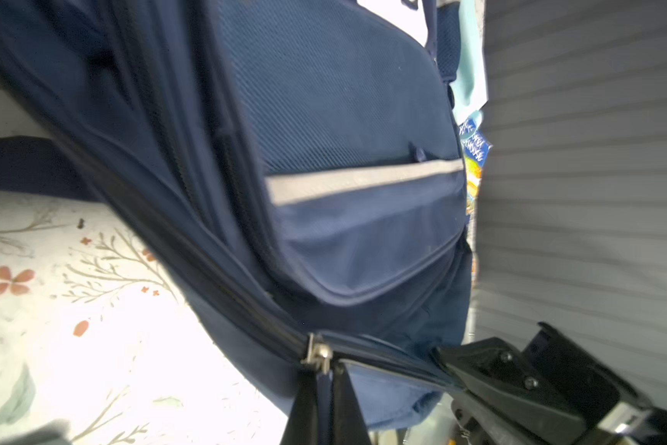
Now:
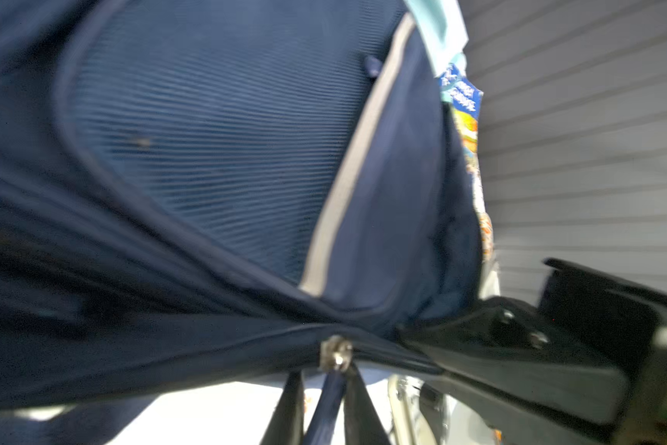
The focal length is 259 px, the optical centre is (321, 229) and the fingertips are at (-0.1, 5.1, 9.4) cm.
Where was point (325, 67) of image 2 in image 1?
[384, 128]
